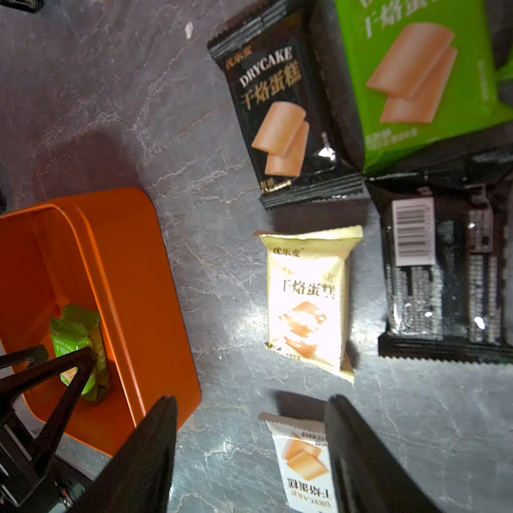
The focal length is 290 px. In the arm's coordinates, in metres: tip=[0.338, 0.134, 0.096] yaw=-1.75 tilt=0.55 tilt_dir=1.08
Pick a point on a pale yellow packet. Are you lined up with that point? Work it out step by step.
Pale yellow packet: pixel (309, 302)
Spot straight below the gripper: (317, 316)
Gap right in the image ~ -0.005 m
Gap up in the image ~ 0.007 m
Image right, in the arm's axes = (cos(yaw), sin(yaw)) = (cos(-1.75), sin(-1.75)) = (-0.178, -0.984)
Image up, in the arm's axes = (-sin(yaw), cos(yaw)) = (0.984, -0.178)
Move = gap right * image right + gap up * image up = -0.005 * (-0.178, -0.984) + 0.007 * (0.984, -0.178) = (0.008, 0.004) m
New position = tip + move = (0.338, 0.134) + (0.008, 0.004) = (0.346, 0.138) m
Distance to move = sqrt(0.008**2 + 0.004**2) = 0.009 m
Lined up (within 0.02 m)? 0.009 < 0.02, so yes
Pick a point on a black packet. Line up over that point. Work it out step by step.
Black packet: pixel (290, 119)
Spot straight below the gripper: (317, 316)
Gap right in the image ~ -0.019 m
Gap up in the image ~ 0.091 m
Image right, in the arm's axes = (cos(yaw), sin(yaw)) = (cos(-1.75), sin(-1.75)) = (-0.178, -0.984)
Image up, in the arm's axes = (-sin(yaw), cos(yaw)) = (0.984, -0.178)
Move = gap right * image right + gap up * image up = -0.019 * (-0.178, -0.984) + 0.091 * (0.984, -0.178) = (0.093, 0.002) m
New position = tip + move = (0.338, 0.134) + (0.093, 0.002) = (0.431, 0.136) m
Distance to move = sqrt(0.093**2 + 0.002**2) = 0.093 m
Lined up before the move (within 0.02 m)? 0.093 >= 0.02, so no
